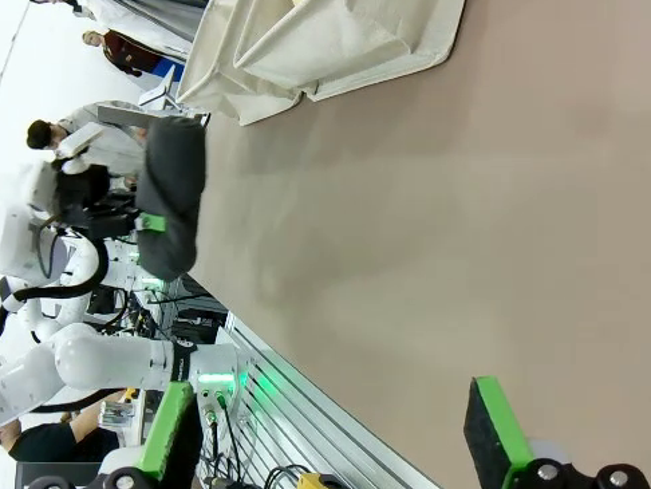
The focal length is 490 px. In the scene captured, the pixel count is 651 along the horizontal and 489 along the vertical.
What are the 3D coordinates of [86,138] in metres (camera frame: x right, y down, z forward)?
(-0.329, -0.148, 0.604)

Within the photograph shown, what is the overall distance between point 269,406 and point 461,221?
0.648 meters

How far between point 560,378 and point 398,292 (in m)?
0.168

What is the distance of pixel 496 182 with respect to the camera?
0.324 metres

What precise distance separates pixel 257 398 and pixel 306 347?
474mm

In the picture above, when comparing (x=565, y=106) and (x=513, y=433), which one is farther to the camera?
(x=565, y=106)

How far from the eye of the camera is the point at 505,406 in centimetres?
11.2

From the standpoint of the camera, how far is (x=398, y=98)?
0.455 m

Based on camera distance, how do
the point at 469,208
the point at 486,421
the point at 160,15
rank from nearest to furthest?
the point at 486,421 < the point at 469,208 < the point at 160,15

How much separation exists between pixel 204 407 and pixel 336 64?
788 millimetres

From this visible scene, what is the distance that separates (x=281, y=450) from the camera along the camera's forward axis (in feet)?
2.632

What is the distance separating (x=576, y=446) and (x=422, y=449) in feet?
0.419

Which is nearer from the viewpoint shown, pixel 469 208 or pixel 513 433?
pixel 513 433

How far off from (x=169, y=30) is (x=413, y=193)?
1.764 meters

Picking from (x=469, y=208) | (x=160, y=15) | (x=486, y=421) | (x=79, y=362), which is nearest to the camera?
(x=486, y=421)

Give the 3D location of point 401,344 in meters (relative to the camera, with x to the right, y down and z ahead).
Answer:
(0.060, 0.079, 0.375)

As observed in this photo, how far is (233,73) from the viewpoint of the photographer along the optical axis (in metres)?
0.619

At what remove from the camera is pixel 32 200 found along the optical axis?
590 mm

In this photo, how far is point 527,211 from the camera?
0.296 metres

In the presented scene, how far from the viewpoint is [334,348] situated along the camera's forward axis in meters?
0.457

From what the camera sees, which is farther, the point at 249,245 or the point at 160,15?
the point at 160,15

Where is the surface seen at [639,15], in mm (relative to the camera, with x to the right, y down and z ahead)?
(195, -147, 235)

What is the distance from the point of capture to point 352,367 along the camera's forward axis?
42.5 cm
